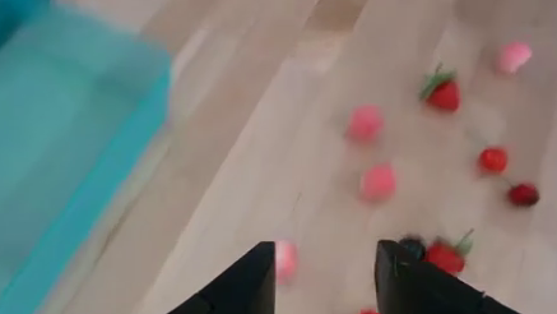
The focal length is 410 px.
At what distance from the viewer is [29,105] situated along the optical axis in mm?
366

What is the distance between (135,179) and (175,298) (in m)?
0.11

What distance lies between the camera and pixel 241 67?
41.8cm

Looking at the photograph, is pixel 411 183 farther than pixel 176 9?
No

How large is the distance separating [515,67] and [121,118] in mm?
411

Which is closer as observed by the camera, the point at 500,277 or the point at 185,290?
the point at 185,290

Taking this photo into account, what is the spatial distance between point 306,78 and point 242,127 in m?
0.09

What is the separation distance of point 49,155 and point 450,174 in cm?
36.4

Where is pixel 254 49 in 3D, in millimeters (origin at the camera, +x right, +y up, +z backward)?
(-25, 109, -431)

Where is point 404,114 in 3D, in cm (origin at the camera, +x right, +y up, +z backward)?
(12.7, 4.3, -42.1)

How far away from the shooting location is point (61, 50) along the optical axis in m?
0.39

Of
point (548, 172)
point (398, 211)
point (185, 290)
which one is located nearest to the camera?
point (185, 290)

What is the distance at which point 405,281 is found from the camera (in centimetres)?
8.1

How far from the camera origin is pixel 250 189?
1.186 feet

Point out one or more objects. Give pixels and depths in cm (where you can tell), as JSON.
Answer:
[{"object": "pink fruit", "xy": [284, 259]}, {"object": "teal tupperware", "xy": [7, 174], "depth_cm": 33.6}]

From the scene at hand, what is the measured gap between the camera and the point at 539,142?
43.0 centimetres

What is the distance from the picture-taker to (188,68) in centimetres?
40.9

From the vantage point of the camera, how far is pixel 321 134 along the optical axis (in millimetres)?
397
